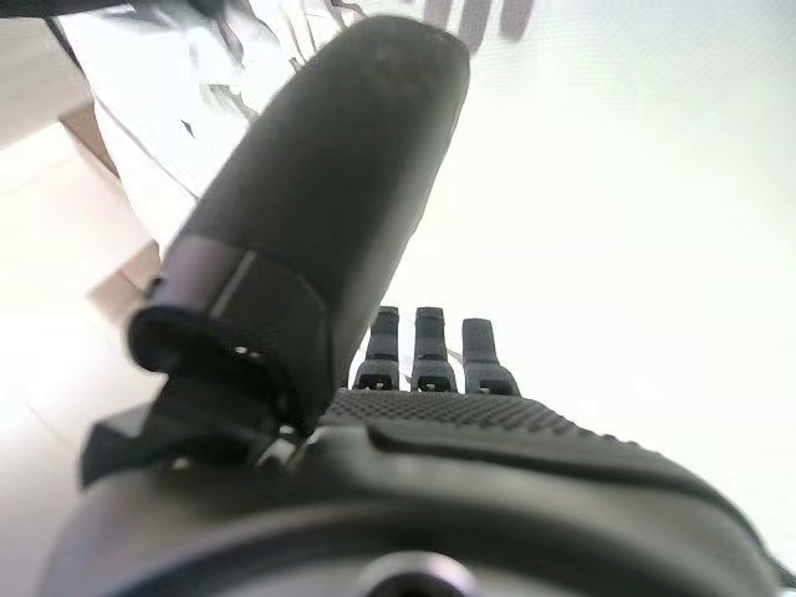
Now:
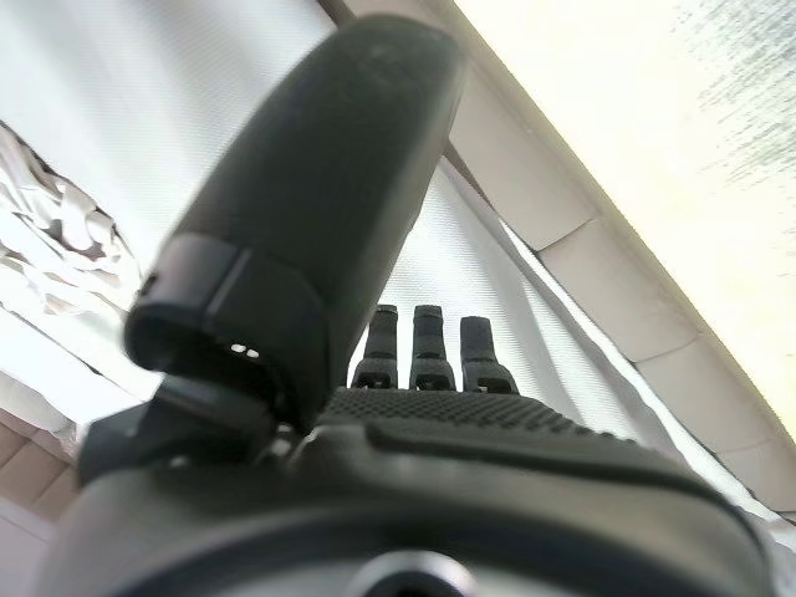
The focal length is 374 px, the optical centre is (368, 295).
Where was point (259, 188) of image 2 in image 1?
on the gripper
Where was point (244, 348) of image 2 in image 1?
on the gripper
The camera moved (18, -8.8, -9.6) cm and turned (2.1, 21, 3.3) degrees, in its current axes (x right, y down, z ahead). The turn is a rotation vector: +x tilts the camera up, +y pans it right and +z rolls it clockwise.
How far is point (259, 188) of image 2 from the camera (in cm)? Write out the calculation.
In image 1: it moves with the camera, so can't triangulate
Depth by eye: about 5.3 cm
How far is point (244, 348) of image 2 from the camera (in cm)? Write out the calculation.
In image 1: it moves with the camera, so can't triangulate
Depth by eye: about 4.6 cm
